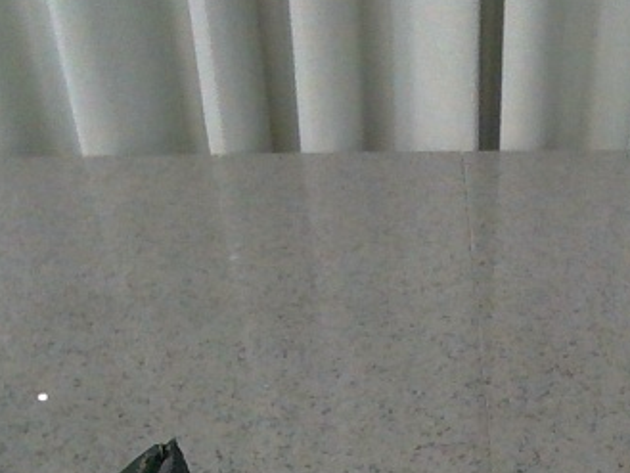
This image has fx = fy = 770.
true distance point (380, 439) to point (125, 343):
16.1 cm.
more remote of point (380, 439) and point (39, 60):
Point (39, 60).
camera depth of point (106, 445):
35.2 cm.
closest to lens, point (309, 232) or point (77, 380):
Point (77, 380).
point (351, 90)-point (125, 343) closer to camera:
Point (125, 343).
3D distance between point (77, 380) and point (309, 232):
19.5 cm.
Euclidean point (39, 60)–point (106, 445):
47.7 cm.
